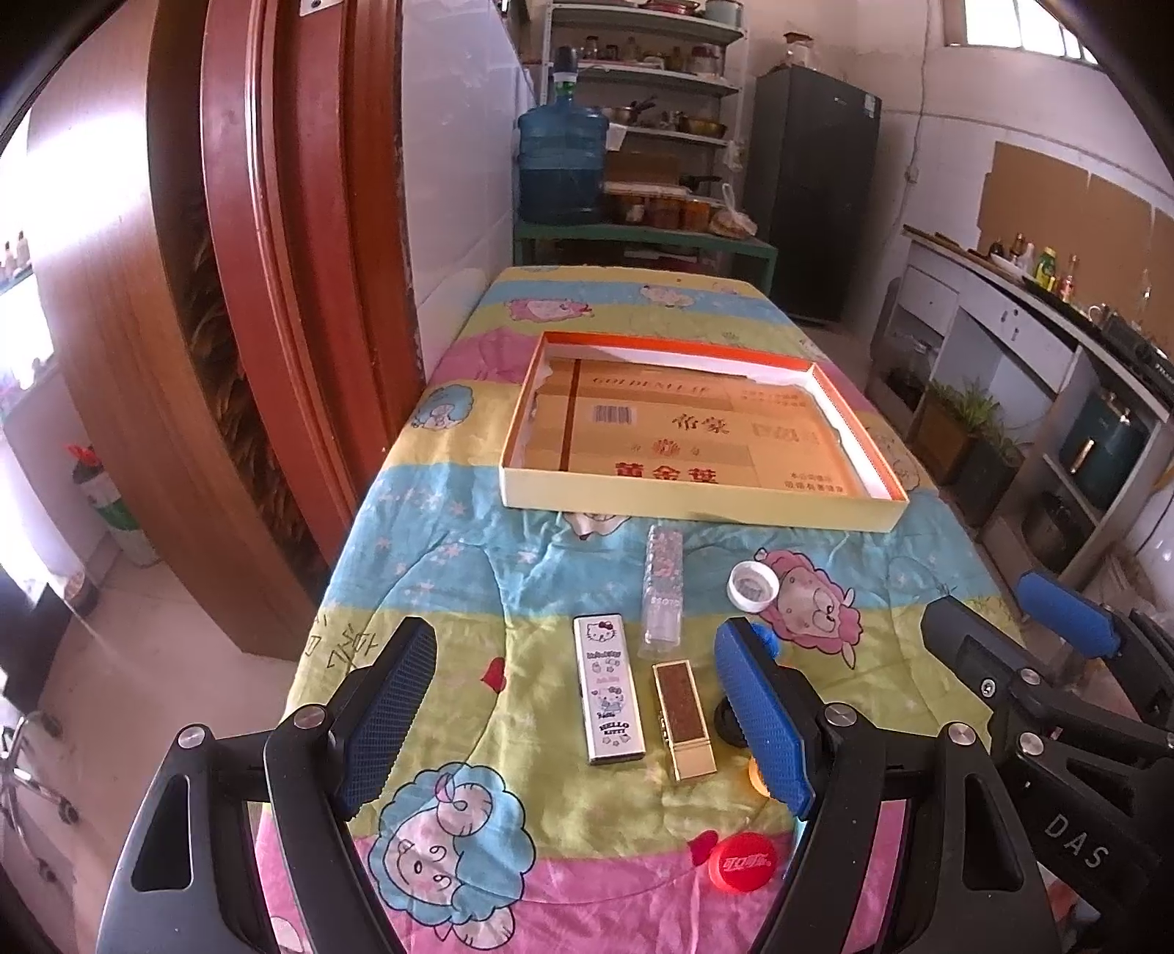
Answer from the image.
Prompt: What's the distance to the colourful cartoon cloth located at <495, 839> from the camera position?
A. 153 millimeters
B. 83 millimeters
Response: A.

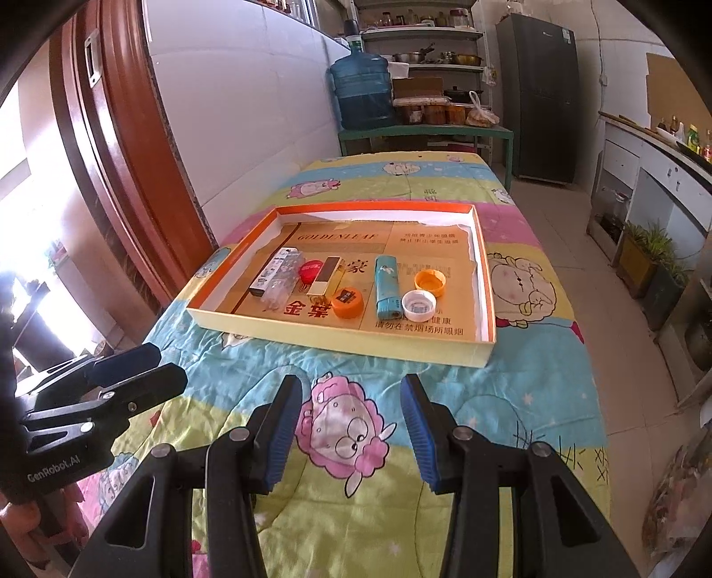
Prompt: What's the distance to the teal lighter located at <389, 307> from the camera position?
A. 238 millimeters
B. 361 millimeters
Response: A.

